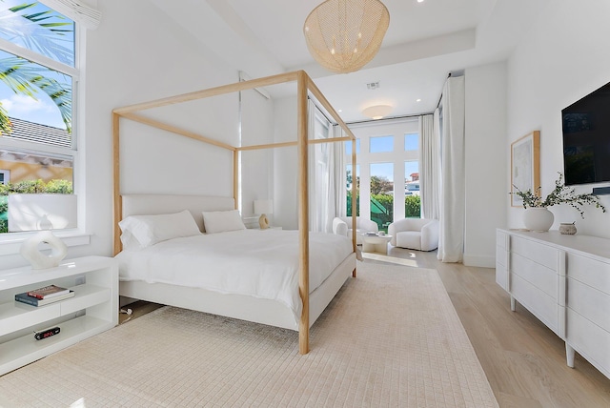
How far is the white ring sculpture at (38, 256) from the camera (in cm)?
178.9
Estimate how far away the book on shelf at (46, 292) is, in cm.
179.5
